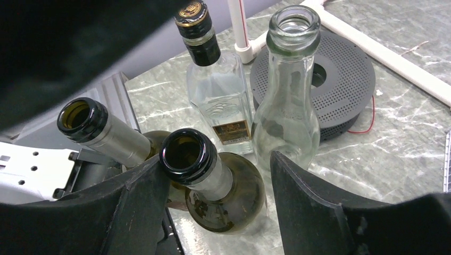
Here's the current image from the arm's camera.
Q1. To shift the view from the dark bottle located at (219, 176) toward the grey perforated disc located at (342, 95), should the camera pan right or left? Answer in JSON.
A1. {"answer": "right"}

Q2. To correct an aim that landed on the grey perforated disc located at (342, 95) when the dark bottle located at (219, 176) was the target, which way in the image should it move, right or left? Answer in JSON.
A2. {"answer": "left"}

